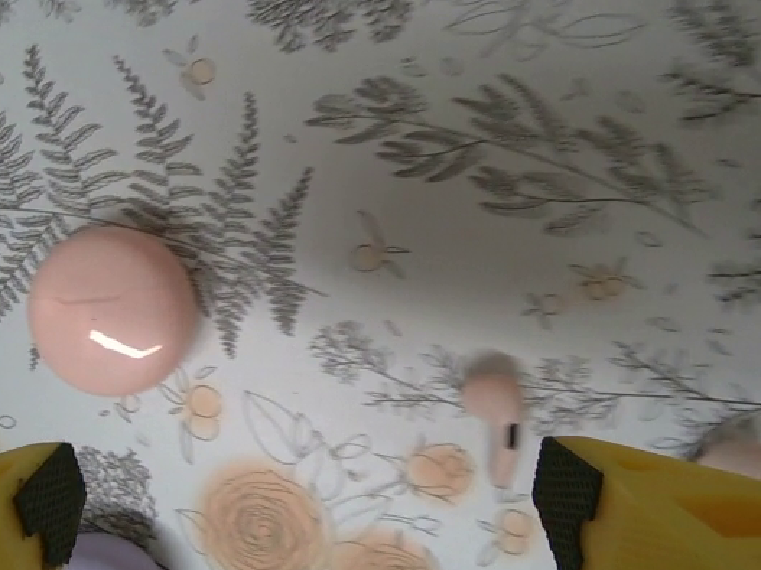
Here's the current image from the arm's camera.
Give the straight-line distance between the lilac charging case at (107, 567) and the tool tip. 111 millimeters
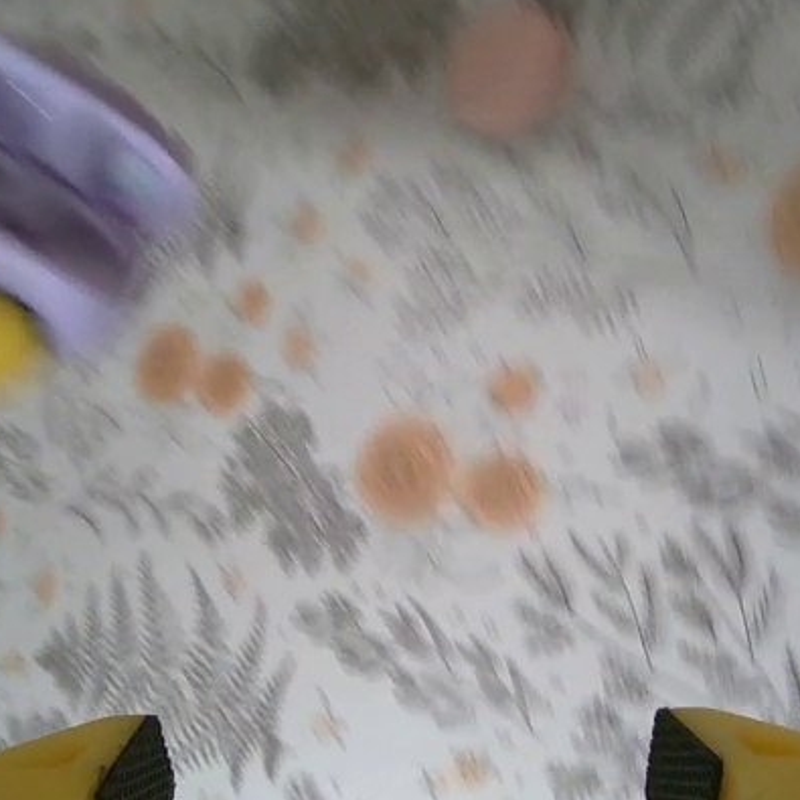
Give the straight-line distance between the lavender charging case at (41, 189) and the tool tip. 113 millimeters
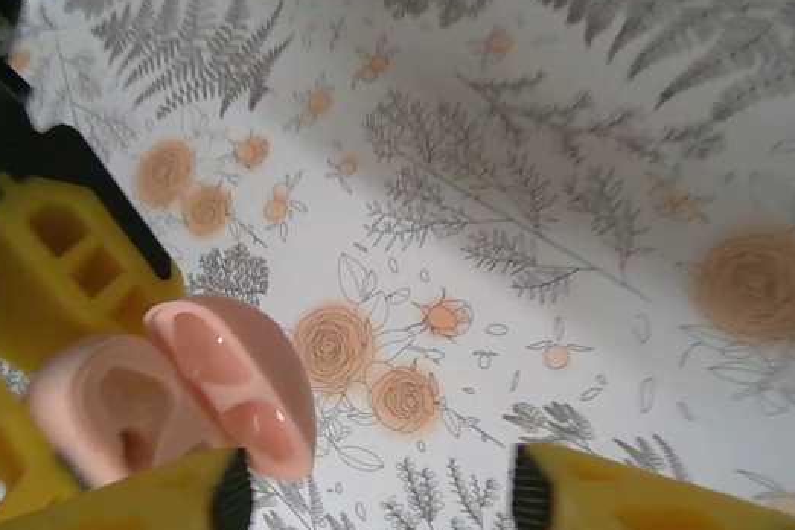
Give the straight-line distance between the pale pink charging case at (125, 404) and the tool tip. 48 millimeters
